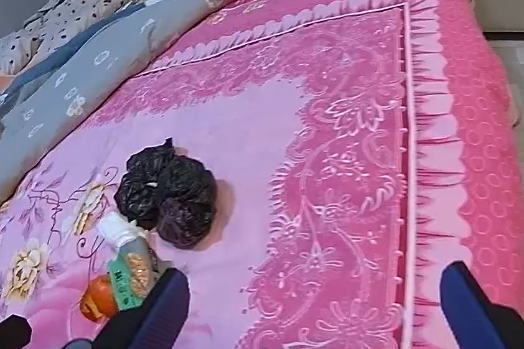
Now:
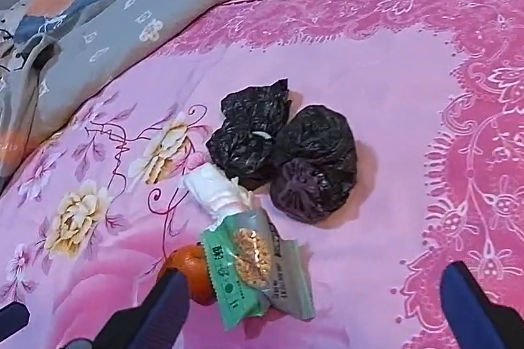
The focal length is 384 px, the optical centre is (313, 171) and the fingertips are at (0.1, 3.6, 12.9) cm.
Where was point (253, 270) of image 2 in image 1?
[140, 284]
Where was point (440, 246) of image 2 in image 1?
[279, 252]
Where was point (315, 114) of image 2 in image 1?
[179, 162]
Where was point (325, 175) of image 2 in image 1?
[188, 208]
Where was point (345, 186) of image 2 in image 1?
[206, 215]
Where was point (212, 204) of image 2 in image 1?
[116, 242]
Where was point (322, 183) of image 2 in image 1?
[186, 214]
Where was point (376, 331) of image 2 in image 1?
[229, 322]
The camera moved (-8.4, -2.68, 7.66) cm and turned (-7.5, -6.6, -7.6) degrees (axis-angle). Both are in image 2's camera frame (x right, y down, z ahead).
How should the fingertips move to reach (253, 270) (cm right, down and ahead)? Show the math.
In image 1: (140, 284)
Lens distortion: too large to triangulate
Depth by eye: about 24.9 cm
Right of the camera: about -4.0 cm
Down from the camera: about 6.6 cm
Offset = (right, down, depth) - fingertips = (-4.0, 6.6, 24.9) - (0.1, 3.6, 12.9) = (-4.1, 3.0, 12.0) cm
Between the fingers? no
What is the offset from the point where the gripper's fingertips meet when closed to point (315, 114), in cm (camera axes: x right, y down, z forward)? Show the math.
In image 1: (179, 162)
Lens distortion: too large to triangulate
Depth by eye: about 28.5 cm
Right of the camera = (x - centre x) * depth / focal length = (315 - 313) * 28.5 / 384 = 0.1 cm
Down from the camera = (y - centre y) * depth / focal length = (114 - 171) * 28.5 / 384 = -4.2 cm
Offset = (right, down, depth) - fingertips = (0.1, -4.2, 28.5) - (0.1, 3.6, 12.9) = (0.0, -7.8, 15.6) cm
Between the fingers? no
